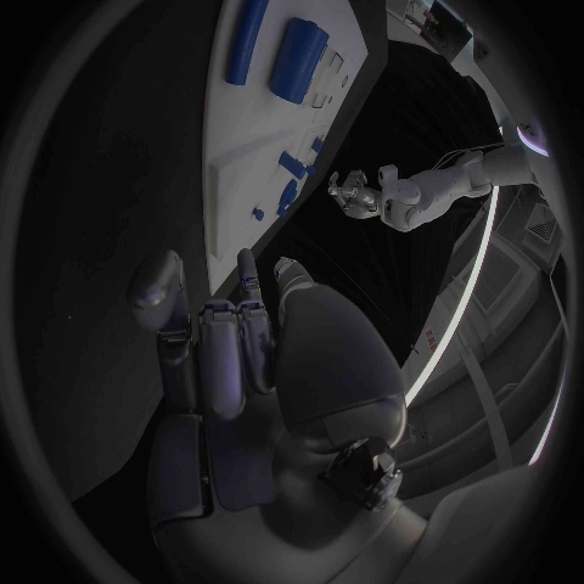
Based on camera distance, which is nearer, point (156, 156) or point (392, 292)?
point (156, 156)

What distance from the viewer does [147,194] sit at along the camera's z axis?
0.254 ft

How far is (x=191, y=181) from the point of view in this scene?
0.361 ft

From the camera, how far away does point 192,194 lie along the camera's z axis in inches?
4.69

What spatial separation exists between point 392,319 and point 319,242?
715 millimetres

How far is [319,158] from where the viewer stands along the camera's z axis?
450 millimetres

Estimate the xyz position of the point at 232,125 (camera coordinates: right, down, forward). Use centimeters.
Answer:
(-4.5, -10.8, 10.3)

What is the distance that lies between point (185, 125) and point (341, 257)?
2.964ft

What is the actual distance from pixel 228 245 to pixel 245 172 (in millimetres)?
83

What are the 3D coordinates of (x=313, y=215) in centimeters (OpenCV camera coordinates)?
(13.4, -31.9, 82.1)

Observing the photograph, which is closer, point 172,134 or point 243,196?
point 172,134

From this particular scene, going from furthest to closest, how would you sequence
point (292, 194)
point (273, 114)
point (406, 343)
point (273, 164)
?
point (406, 343) > point (292, 194) > point (273, 164) > point (273, 114)

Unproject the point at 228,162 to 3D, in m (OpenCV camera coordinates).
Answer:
(-0.049, -0.085, 0.114)

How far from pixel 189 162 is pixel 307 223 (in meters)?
0.790

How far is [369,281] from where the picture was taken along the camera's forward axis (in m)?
0.944

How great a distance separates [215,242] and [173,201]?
0.067 m

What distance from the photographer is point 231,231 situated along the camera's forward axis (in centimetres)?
18.9

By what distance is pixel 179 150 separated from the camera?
3.21 inches

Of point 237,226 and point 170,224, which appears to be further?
point 237,226

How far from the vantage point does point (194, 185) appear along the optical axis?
0.115 m

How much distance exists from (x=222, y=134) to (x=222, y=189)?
0.122 ft

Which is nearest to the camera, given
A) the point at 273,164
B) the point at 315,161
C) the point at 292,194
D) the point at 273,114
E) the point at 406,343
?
the point at 273,114

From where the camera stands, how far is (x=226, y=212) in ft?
0.501
